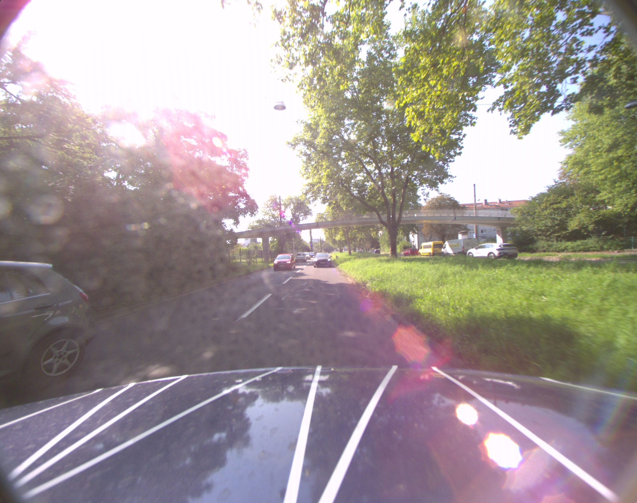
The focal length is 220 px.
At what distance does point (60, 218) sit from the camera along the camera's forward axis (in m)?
5.07

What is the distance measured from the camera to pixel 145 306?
7095 mm

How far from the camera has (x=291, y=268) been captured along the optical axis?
1983 centimetres

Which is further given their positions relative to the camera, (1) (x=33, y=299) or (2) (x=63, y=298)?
(2) (x=63, y=298)

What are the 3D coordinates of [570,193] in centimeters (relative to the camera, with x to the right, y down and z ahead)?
(2897, -702, 2583)

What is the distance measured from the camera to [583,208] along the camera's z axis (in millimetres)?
20905

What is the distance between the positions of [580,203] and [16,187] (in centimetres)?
3750

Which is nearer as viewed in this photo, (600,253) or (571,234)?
(600,253)

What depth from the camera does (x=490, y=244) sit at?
134 ft

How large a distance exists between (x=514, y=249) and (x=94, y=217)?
24.5 meters

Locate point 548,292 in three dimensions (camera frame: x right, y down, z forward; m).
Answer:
(5.18, 0.87, 5.06)

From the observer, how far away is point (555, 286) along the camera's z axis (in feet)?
19.4

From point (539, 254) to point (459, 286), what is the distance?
23006 mm

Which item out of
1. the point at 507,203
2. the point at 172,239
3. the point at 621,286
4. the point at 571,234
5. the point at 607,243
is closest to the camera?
the point at 621,286

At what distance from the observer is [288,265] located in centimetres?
1949

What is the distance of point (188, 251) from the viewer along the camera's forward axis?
1029cm

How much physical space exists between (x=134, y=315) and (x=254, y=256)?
62.2 ft

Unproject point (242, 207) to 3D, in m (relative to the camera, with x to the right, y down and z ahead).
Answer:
(-5.45, -3.23, 15.69)

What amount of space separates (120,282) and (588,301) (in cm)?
1122

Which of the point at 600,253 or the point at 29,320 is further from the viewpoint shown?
the point at 600,253

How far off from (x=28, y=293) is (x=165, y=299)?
5814mm

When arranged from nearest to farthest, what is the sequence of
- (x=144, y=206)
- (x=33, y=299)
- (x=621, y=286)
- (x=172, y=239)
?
(x=33, y=299)
(x=621, y=286)
(x=144, y=206)
(x=172, y=239)

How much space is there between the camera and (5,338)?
2.32 m
